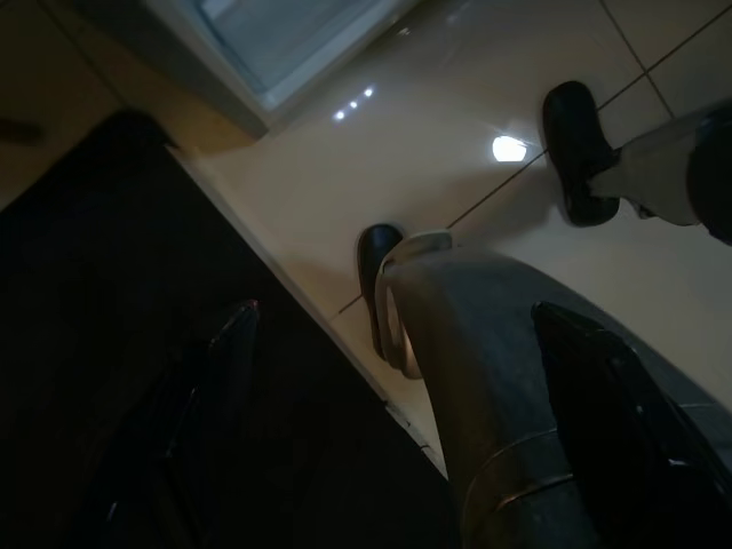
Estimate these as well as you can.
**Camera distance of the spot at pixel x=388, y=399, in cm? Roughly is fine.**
Depth: 66 cm.

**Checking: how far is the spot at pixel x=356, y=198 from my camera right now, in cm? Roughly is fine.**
Close to 62 cm.

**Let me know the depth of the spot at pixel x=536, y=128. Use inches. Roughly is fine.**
I'd estimate 24 in.

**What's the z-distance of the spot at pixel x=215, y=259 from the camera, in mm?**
Approximately 613 mm.

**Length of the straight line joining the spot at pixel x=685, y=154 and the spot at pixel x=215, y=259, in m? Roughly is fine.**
Best guess: 0.52 m.

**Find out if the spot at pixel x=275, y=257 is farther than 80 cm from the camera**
No

